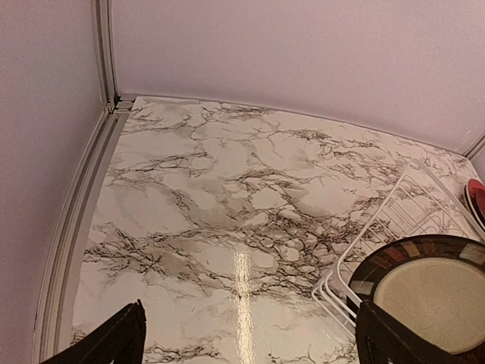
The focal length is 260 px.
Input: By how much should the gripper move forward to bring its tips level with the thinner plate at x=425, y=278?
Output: About 8.8 centimeters.
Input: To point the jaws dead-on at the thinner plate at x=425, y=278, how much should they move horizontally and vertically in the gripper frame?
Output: Right: 18.2 centimeters, down: 8.5 centimeters.
